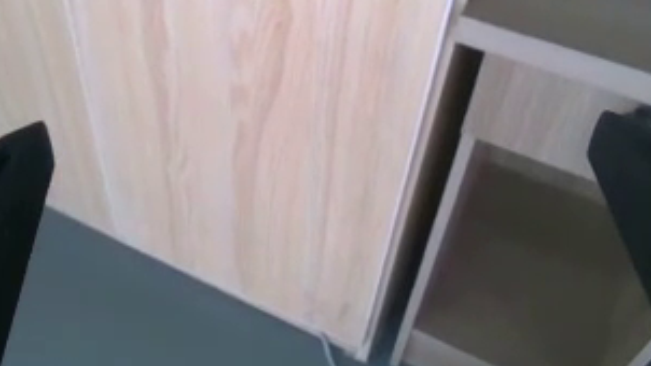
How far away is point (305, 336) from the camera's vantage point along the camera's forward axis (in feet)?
3.877

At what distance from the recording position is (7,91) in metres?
1.008

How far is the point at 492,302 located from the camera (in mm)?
1128

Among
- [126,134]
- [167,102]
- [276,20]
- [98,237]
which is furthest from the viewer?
[98,237]

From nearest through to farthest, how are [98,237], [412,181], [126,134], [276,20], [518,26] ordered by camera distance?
[518,26] → [276,20] → [412,181] → [126,134] → [98,237]

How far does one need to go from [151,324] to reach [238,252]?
0.788 feet

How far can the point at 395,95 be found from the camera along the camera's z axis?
72.0 centimetres

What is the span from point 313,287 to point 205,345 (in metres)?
0.249

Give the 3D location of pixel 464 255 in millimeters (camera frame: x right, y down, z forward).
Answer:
(223, 120, 1174)

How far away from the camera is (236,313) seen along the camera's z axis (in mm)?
1196

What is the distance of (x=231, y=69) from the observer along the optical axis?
786mm

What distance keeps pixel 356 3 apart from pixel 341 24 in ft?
0.102

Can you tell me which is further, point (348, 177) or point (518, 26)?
point (348, 177)

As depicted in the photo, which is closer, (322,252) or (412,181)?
(412,181)

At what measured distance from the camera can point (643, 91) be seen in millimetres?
611

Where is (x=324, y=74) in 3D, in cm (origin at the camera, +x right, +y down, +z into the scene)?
(-0.2, -11.2, 73.8)

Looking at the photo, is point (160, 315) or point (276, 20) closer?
point (276, 20)

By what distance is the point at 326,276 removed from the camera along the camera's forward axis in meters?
0.997

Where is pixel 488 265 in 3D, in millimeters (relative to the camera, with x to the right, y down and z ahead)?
(259, 137, 1167)

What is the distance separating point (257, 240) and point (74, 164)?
0.325 meters

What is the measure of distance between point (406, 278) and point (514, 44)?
0.487 meters

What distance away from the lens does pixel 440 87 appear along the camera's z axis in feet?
2.287

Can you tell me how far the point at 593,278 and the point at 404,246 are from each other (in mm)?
413
